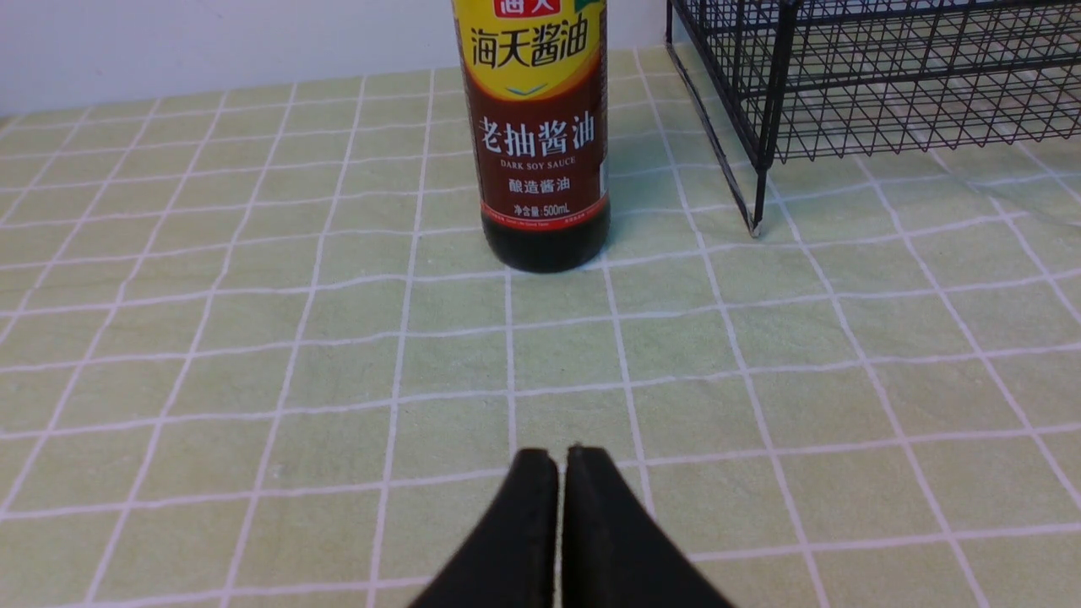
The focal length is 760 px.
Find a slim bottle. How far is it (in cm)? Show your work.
Location: (541, 152)
Edge pixels: (472, 136), (608, 134)
Apparent span = √((608 - 472)² + (136 - 134)²) = 136 px
Real span ≈ 6.1 cm
Distance from the camera = focal length × real span / apparent span = 760 × 6.1 / 136 = 34.1 cm
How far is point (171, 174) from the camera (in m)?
0.461
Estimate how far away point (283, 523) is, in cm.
27.4
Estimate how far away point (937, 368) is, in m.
0.309
